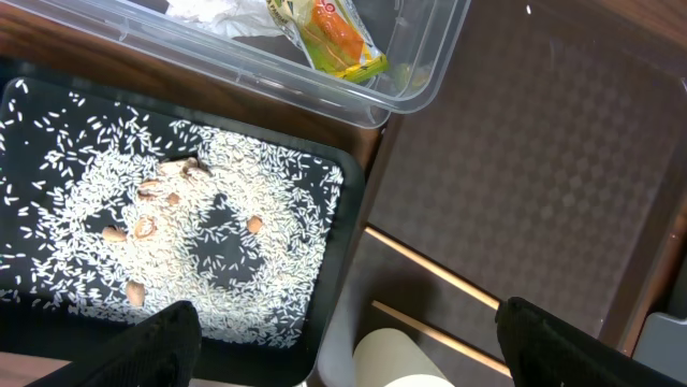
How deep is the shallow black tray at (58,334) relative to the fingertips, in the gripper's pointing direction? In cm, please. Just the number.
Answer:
11.3
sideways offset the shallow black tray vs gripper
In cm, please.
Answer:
21.3 left
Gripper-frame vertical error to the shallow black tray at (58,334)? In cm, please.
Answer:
13.4 down
